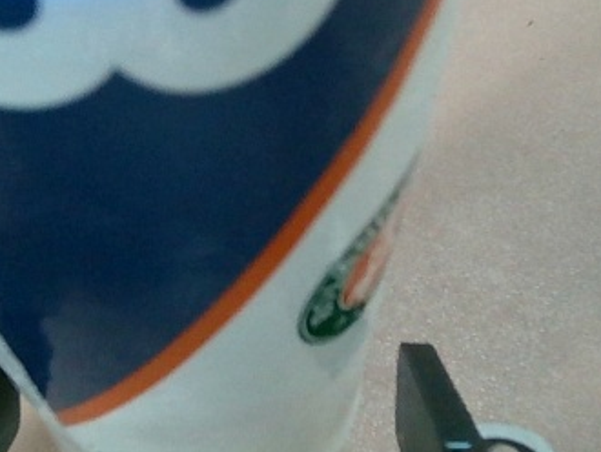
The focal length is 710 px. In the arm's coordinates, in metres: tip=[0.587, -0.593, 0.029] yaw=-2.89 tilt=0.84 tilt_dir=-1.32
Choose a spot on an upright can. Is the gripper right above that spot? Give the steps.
Upright can: pixel (195, 44)
Where the gripper would land: (209, 391)
Gap right in the image ≈ 0.006 m
Gap up in the image ≈ -0.012 m, ignoring height (the point only appears above the landing spot because of the viewpoint)
Image right, in the arm's axes = (cos(yaw), sin(yaw)) = (cos(-2.89), sin(-2.89)) = (-0.969, -0.249)
Image up, in the arm's axes = (-sin(yaw), cos(yaw)) = (0.249, -0.969)
Move = gap right × image right + gap up × image up = 0.006 × (-0.969, -0.249) + (-0.012) × (0.249, -0.969) = (-0.009, 0.010) m
Goal = tip + move = (0.587, -0.593) + (-0.009, 0.010) = (0.578, -0.583) m
Length of the move = √((-0.009)² + 0.010²) = 0.013 m
Lined up (within 0.02 m)? 0.013 < 0.02, so yes
